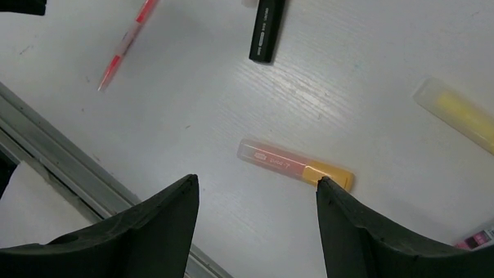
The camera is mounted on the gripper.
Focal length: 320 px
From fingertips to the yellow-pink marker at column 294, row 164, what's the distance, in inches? 6.6 in.
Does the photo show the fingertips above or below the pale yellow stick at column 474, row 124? Below.
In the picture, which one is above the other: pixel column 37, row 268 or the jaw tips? The jaw tips.
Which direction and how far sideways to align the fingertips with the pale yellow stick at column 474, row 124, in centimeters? Right: 17.7 cm.
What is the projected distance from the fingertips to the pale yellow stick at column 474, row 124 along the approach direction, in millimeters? 102 mm.
